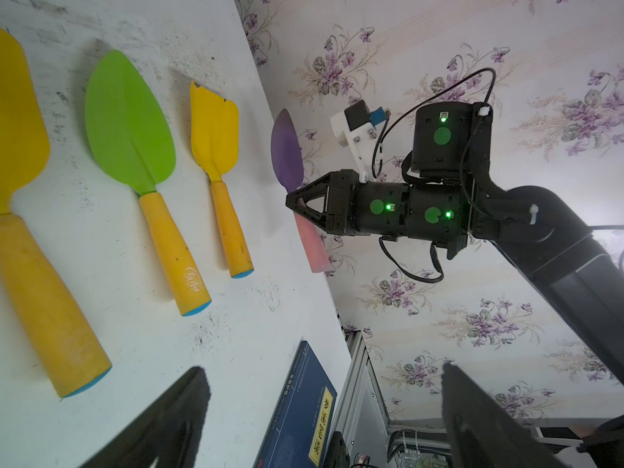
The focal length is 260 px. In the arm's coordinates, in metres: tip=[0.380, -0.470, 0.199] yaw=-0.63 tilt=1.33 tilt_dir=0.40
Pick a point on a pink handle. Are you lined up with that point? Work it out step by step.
Pink handle: pixel (307, 238)
Spot straight below the gripper: (94, 384)
Error right in the picture ≈ 0.168 m
Error up in the picture ≈ 0.161 m
Picture right, in the arm's axes = (cos(yaw), sin(yaw)) = (cos(-0.63), sin(-0.63)) = (0.808, -0.589)
Picture up, in the arm's axes = (-sin(yaw), cos(yaw)) = (0.589, 0.808)
Move = error right × picture right + error up × picture up = 0.168 × (0.808, -0.589) + 0.161 × (0.589, 0.808) = (0.231, 0.031) m
Target = tip + move = (0.380, -0.470) + (0.231, 0.031) = (0.611, -0.439) m
Length of the move = √(0.231² + 0.031²) = 0.233 m
Lined up (within 0.02 m)? 0.233 ≥ 0.02, so no
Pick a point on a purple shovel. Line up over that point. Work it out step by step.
Purple shovel: pixel (284, 148)
Spot straight below the gripper: (94, 384)
Error right in the picture ≈ 0.121 m
Error up in the picture ≈ 0.277 m
Picture right, in the arm's axes = (cos(yaw), sin(yaw)) = (cos(-0.63), sin(-0.63)) = (0.808, -0.589)
Picture up, in the arm's axes = (-sin(yaw), cos(yaw)) = (0.589, 0.808)
Move = error right × picture right + error up × picture up = 0.121 × (0.808, -0.589) + 0.277 × (0.589, 0.808) = (0.261, 0.153) m
Target = tip + move = (0.380, -0.470) + (0.261, 0.153) = (0.641, -0.317) m
Length of the move = √(0.261² + 0.153²) = 0.303 m
Already lined up (within 0.02 m)? 0.303 ≥ 0.02, so no
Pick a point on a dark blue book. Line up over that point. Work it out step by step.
Dark blue book: pixel (294, 444)
Spot straight below the gripper: (94, 384)
Error right in the picture ≈ 0.262 m
Error up in the picture ≈ -0.061 m
Picture right, in the arm's axes = (cos(yaw), sin(yaw)) = (cos(-0.63), sin(-0.63)) = (0.808, -0.589)
Picture up, in the arm's axes = (-sin(yaw), cos(yaw)) = (0.589, 0.808)
Move = error right × picture right + error up × picture up = 0.262 × (0.808, -0.589) + (-0.061) × (0.589, 0.808) = (0.176, -0.204) m
Target = tip + move = (0.380, -0.470) + (0.176, -0.204) = (0.556, -0.674) m
Length of the move = √(0.176² + (-0.204)²) = 0.269 m
Already lined up (within 0.02 m)? 0.269 ≥ 0.02, so no
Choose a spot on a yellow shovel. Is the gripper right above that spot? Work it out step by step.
Yellow shovel: pixel (213, 111)
Spot straight below the gripper: (94, 384)
Error right in the picture ≈ 0.025 m
Error up in the picture ≈ 0.259 m
Picture right, in the arm's axes = (cos(yaw), sin(yaw)) = (cos(-0.63), sin(-0.63)) = (0.808, -0.589)
Picture up, in the arm's axes = (-sin(yaw), cos(yaw)) = (0.589, 0.808)
Move = error right × picture right + error up × picture up = 0.025 × (0.808, -0.589) + 0.259 × (0.589, 0.808) = (0.173, 0.195) m
Target = tip + move = (0.380, -0.470) + (0.173, 0.195) = (0.553, -0.275) m
Length of the move = √(0.173² + 0.195²) = 0.261 m
Lined up (within 0.02 m)? 0.261 ≥ 0.02, so no
